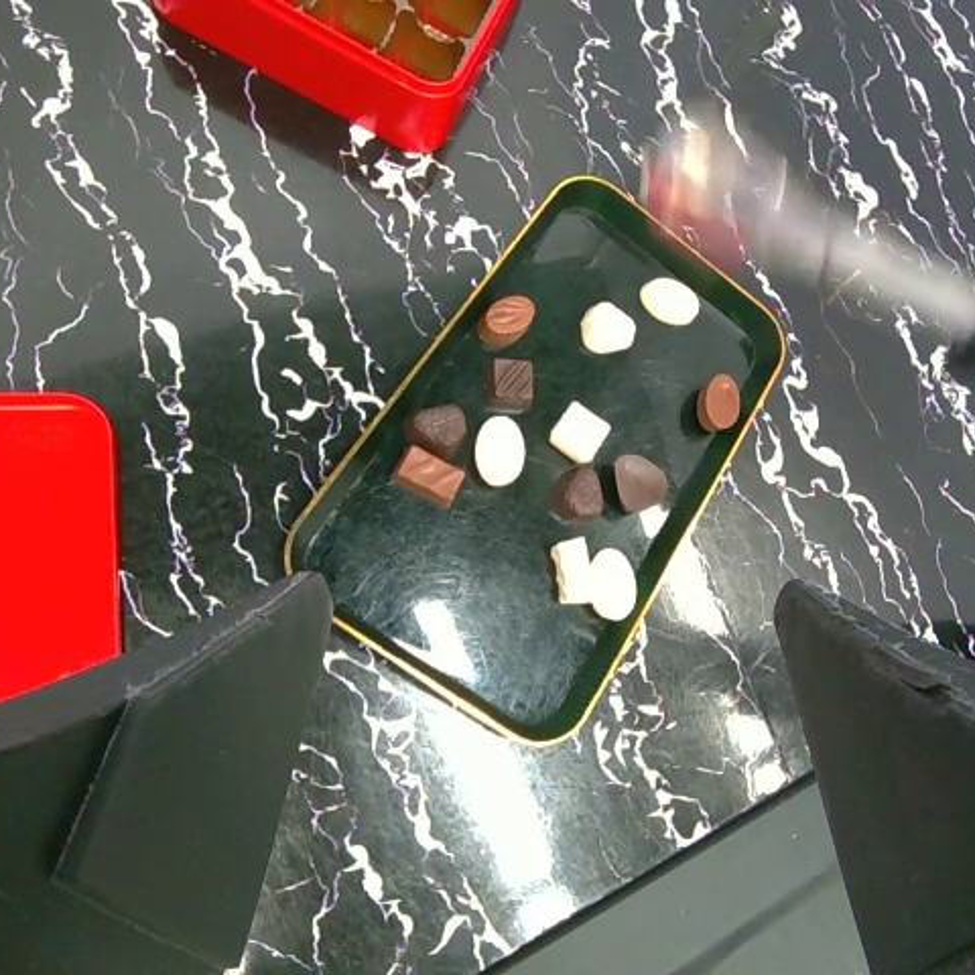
If one sentence says the red lid is not left of centre and another says the red lid is not right of centre, which sentence is correct, the second or the first? -> The second
Which side, right or left, should the arm veer to deliberately nudge the red lid? -> Left
